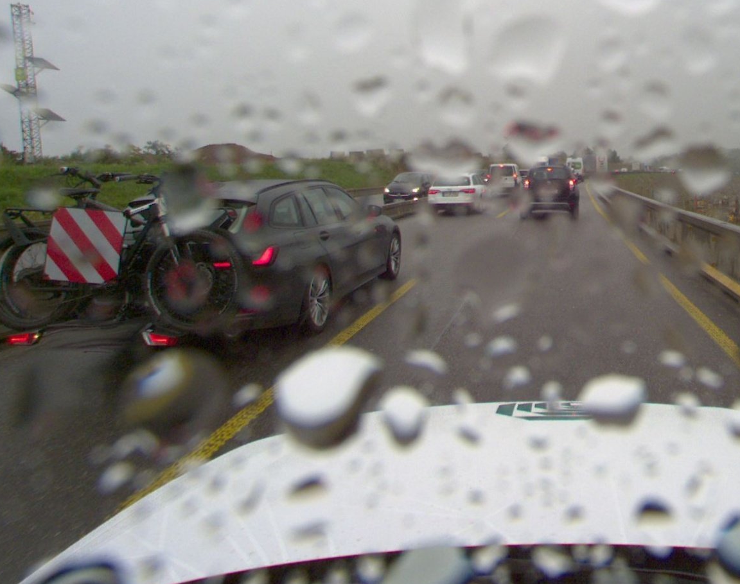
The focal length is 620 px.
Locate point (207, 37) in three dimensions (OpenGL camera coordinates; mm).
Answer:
(-1100, 1736, -4498)

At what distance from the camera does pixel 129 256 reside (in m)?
4.73

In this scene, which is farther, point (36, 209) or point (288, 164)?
point (288, 164)

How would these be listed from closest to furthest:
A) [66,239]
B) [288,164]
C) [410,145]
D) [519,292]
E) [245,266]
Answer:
[66,239]
[245,266]
[519,292]
[410,145]
[288,164]

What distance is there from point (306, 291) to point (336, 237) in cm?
147

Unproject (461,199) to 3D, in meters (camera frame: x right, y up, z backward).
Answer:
(2.94, 2.86, -20.06)

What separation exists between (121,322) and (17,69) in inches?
1769

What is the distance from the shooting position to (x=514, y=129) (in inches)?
672

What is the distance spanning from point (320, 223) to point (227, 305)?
2.23m

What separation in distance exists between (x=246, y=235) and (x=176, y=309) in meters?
0.65

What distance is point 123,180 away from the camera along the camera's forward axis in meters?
4.65

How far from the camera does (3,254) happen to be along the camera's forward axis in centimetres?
466

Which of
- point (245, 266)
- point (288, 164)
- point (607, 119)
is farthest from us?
point (607, 119)

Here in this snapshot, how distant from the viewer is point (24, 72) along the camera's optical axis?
42.9m

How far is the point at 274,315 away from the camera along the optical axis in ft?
17.2

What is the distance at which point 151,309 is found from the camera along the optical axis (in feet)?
16.1

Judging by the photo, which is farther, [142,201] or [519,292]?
[519,292]

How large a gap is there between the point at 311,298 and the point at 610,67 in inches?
2361

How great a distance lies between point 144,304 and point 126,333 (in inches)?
8.1

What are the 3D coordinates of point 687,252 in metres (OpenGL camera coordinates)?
(4.85, 0.49, -8.88)

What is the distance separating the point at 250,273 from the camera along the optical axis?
193 inches

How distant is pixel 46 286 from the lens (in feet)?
15.4

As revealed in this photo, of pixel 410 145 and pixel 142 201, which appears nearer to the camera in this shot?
pixel 142 201
